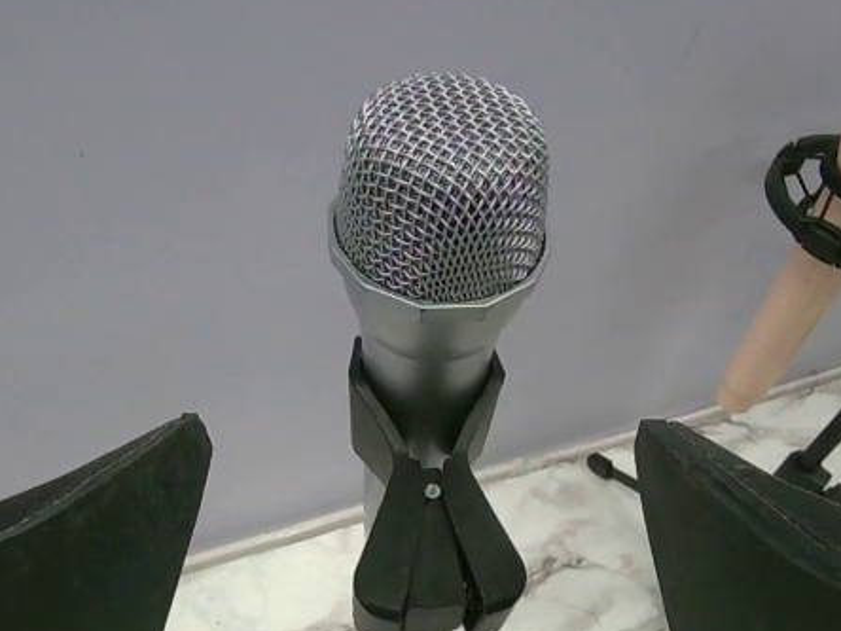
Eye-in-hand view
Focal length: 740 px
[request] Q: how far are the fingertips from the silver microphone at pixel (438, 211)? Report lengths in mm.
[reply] 46 mm
